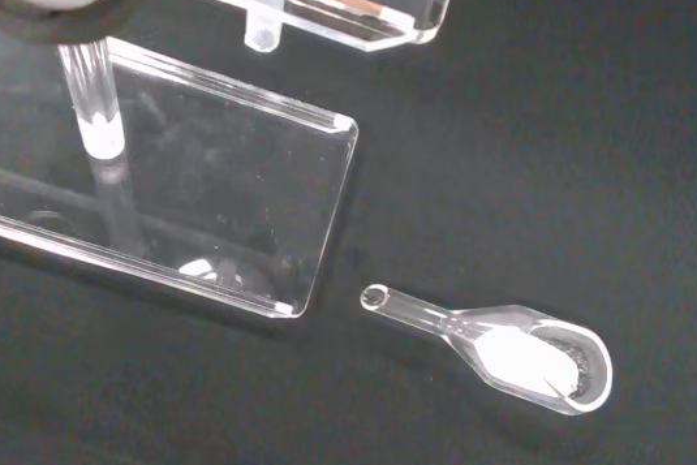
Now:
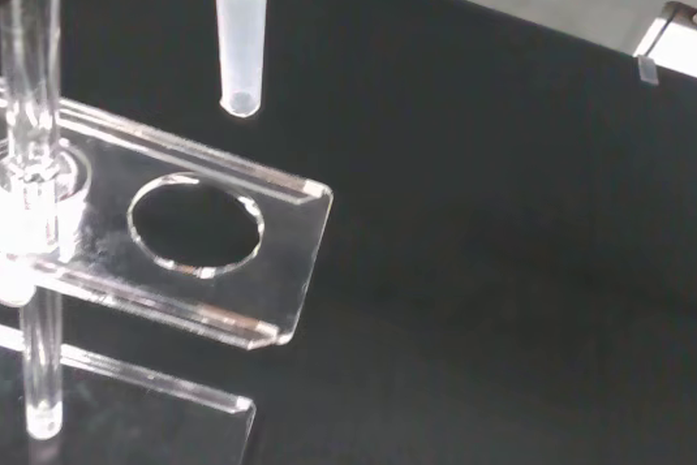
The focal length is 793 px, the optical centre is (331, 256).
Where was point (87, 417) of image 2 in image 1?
[156, 132]
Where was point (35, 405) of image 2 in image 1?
[88, 118]
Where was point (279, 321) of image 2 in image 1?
[415, 8]
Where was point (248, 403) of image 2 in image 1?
[349, 122]
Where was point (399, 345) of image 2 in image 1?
[542, 51]
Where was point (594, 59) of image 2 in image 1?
out of view
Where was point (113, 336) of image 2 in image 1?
[182, 32]
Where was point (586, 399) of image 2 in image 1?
out of view
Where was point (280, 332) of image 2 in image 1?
[418, 26]
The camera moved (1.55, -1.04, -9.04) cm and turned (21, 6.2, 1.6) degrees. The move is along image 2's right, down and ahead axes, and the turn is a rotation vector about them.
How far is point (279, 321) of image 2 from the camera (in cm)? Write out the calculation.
In image 1: (415, 8)
Lens distortion: small
Corrected for the turn = (415, 8) rotated by (-21, -6.2, -1.6) degrees = (324, 306)
Disparity in x = 324 - 279 = 45 px
Pixels from centre = 324 - 331 = -7 px
Depth = (focal length × move right - pixels from centre × move ahead) / disparity = (793 × 1.55 - (-7) × (-9.04)) / 45 = (1229.15 - 63.28) / 45 = 1165.87 / 45 = 25.9 cm
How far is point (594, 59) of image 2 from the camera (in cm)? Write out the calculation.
In image 1: out of view, so can't triangulate
Depth by eye ≈ 79.6 cm
